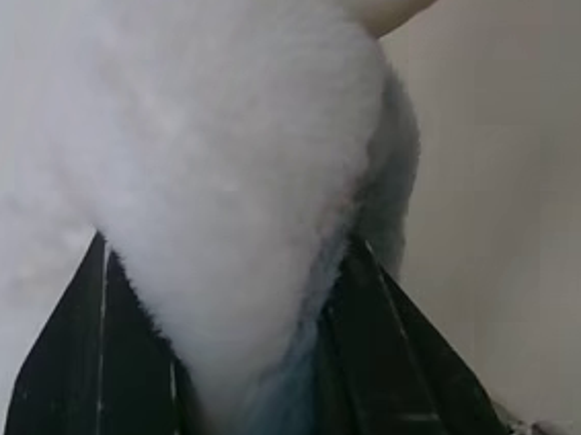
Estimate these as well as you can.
Measured from the camera, pixel (243,294) is 6.8 centimetres away.
Relative to the camera, pixel (159,140) sits at a depth of 7.4 centimetres.
From the viewpoint of this photo, pixel (62,405) is 6.2 centimetres away.
Measured point to point, pixel (169,220) and pixel (83,284) are 1.0 centimetres apart.
Pixel (169,220) lies at roughly 7.1 centimetres from the camera.
From where the picture was taken, pixel (83,284) is about 7.1 centimetres away.
